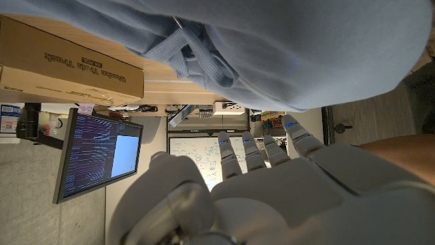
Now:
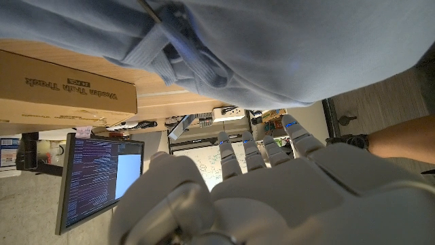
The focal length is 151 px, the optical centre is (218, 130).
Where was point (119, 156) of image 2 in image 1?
[118, 137]
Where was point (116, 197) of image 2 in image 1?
[112, 176]
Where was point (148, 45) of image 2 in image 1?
[169, 44]
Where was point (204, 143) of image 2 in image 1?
[202, 133]
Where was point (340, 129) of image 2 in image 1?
[335, 136]
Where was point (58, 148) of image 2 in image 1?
[56, 121]
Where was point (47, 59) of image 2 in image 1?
[65, 37]
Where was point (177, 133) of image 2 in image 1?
[177, 121]
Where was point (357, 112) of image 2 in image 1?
[354, 122]
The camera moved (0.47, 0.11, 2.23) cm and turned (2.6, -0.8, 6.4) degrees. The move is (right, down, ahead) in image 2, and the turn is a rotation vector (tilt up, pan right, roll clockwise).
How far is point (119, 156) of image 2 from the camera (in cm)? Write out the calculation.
In image 1: (118, 137)
Lens distortion: small
With the camera's turn undone = (118, 137) rotated by (-2.6, 0.8, -6.4) degrees = (122, 155)
Parallax in x = 122 − 119 = 3 px, too small to triangulate
Depth ≈ 93.5 cm
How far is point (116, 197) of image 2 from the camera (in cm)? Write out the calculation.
In image 1: (112, 176)
Lens distortion: small, but non-square pixels can throw off triangulation
Depth ≈ 91.2 cm
